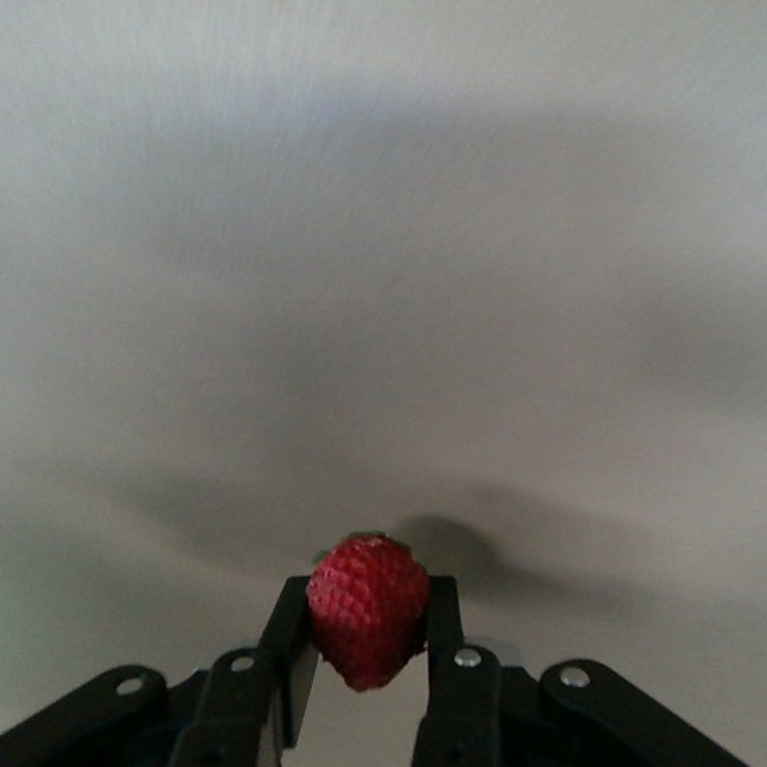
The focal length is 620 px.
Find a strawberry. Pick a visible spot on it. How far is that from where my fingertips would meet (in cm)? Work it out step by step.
Where the fingertips would meet: pixel (370, 611), depth: about 16.4 cm
Strawberry: pixel (369, 609), depth: about 13.8 cm
Ahead = object depth - fingertip depth = 13.8 - 16.4 = -2.6 cm
Right of the fingertips: about 0.1 cm
Down from the fingertips: about -1.0 cm
Straight-line distance = sqrt(ahead^2 + right^2 + down^2) = sqrt((-2.6)^2 + 0.1^2 + (-1.0)^2) = 2.8 cm
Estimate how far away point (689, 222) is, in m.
0.12
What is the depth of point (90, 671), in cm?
23.2
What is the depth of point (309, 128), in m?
0.14
